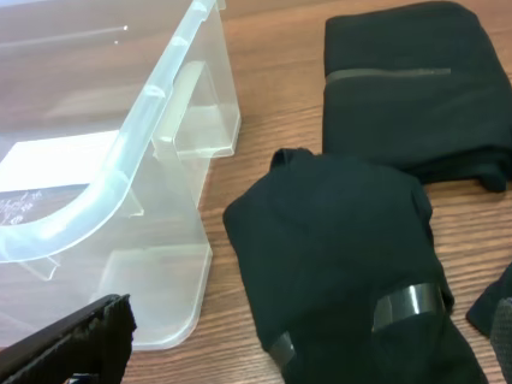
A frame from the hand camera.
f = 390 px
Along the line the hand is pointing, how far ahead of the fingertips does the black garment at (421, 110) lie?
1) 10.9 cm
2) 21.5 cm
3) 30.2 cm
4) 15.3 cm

2

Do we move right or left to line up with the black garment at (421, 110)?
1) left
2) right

2

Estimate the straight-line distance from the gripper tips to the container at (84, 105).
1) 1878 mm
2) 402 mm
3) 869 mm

2

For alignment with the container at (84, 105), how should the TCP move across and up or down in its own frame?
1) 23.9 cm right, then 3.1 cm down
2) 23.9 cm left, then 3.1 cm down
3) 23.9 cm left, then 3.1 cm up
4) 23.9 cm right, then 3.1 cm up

2

